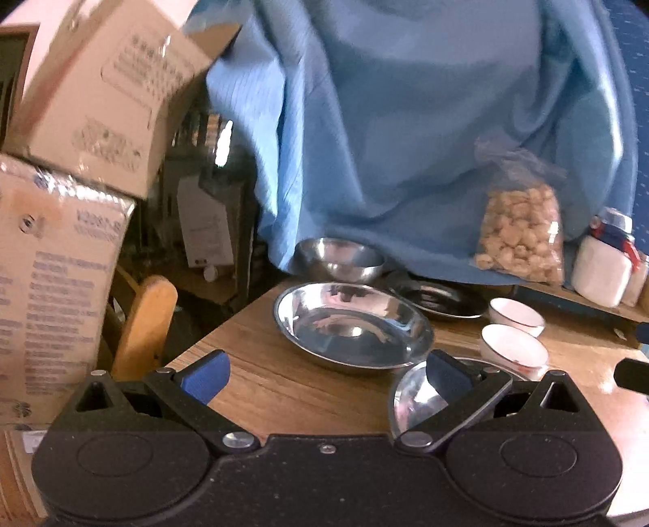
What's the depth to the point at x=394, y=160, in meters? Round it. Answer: Its depth is about 0.44 meters.
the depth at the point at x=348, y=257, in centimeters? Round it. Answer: Maybe 46 centimeters.
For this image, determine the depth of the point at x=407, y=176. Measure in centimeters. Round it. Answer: Close to 44 centimeters.
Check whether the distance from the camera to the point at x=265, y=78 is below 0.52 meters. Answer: yes
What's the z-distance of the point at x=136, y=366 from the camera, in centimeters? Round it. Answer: It's about 28 centimeters away.
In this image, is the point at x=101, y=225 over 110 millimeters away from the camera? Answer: yes
